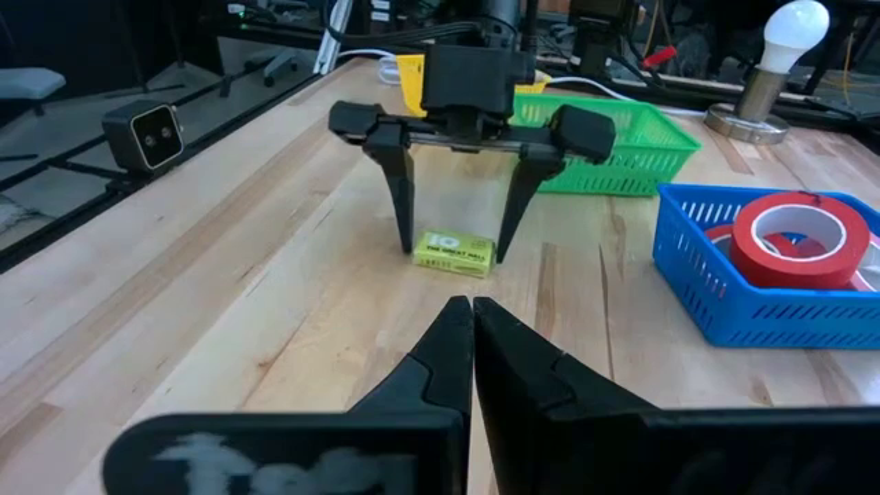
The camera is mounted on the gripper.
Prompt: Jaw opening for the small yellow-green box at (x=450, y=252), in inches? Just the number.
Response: 1.1

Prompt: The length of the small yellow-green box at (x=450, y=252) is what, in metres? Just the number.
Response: 0.053

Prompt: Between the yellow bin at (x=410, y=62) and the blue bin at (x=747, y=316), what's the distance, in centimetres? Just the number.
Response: 42.8

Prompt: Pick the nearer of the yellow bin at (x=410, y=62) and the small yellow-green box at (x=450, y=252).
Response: small yellow-green box

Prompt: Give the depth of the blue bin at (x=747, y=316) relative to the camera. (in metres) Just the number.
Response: 0.247

